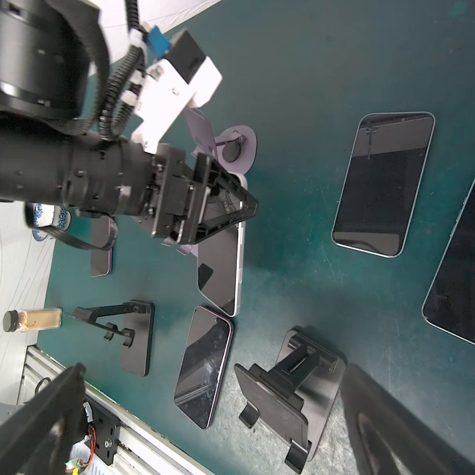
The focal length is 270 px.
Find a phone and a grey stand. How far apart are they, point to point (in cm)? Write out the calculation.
Phone: pixel (392, 139), depth ~ 30.0 cm
Grey stand: pixel (136, 310), depth ~ 46.6 cm
Offset across the image ~ 40.1 cm
Depth offset = 46.6 - 30.0 = 16.6 cm
Straight-line distance = sqrt(offset across the image**2 + depth offset**2) = sqrt(40.1**2 + 16.6**2) = 43.4 cm
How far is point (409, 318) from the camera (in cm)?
26.7
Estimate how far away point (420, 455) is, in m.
0.060
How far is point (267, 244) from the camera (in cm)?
37.2
